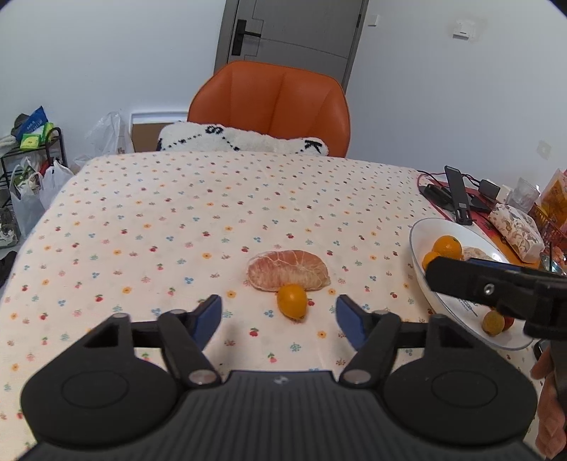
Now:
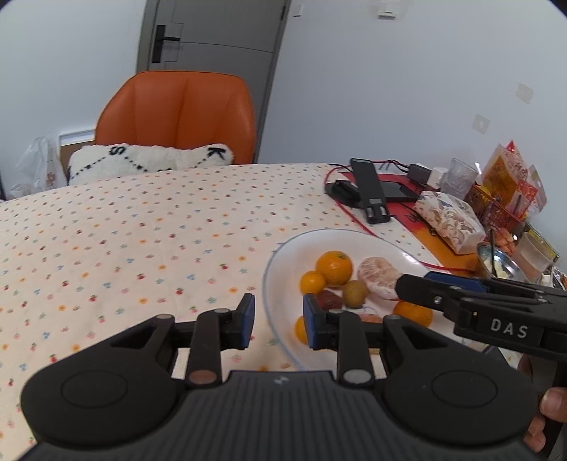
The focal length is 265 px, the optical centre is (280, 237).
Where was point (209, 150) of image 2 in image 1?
[306, 142]
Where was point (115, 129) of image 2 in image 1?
[209, 111]
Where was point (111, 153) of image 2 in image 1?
[207, 131]
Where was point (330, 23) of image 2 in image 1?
[406, 36]
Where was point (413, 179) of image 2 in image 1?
[483, 194]
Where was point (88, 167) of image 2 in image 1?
[182, 141]
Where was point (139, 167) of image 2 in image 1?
[236, 149]
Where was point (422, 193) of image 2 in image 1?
[497, 205]
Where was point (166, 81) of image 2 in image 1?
[263, 72]
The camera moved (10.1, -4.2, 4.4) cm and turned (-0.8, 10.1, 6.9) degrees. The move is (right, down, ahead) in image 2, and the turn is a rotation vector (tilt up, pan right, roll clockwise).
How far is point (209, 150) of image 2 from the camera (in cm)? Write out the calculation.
In image 1: (306, 142)
Lens distortion: too large to triangulate
Estimated depth ~ 63.5 cm
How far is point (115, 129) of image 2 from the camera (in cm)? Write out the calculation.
In image 1: (209, 111)
Lens distortion: too large to triangulate
Estimated depth ~ 59.0 cm
